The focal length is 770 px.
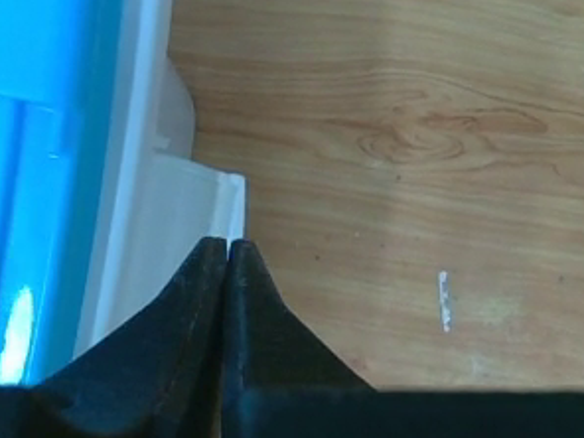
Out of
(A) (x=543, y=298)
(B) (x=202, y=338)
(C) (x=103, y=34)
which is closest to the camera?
(B) (x=202, y=338)

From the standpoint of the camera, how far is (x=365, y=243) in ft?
1.14

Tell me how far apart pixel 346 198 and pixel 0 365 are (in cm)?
21.0

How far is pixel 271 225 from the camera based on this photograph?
0.35 meters

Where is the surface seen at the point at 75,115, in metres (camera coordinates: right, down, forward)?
(-0.046, -0.022, 0.160)

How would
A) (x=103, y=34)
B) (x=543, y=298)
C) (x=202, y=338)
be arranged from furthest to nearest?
(x=543, y=298), (x=103, y=34), (x=202, y=338)

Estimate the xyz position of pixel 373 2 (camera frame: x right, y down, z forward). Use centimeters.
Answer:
(3.8, -10.0, 35.0)

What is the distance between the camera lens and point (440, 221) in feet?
1.13

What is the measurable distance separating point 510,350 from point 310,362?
0.27 m

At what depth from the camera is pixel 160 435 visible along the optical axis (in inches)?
2.33

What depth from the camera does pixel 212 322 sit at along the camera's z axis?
4.05 inches

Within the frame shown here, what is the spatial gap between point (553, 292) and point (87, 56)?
0.25m

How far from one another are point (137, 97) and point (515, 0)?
232 mm

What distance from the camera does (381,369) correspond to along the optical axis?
34.6 centimetres

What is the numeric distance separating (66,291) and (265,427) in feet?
0.46

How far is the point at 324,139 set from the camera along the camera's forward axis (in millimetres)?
350

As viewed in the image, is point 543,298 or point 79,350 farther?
point 543,298

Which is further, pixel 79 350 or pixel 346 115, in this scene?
pixel 346 115

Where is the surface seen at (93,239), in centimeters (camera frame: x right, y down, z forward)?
(-4.4, 0.4, 17.1)

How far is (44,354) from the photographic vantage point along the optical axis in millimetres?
161

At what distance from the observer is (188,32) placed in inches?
13.96

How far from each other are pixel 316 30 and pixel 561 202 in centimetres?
13.4

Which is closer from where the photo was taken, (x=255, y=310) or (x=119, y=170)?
(x=255, y=310)
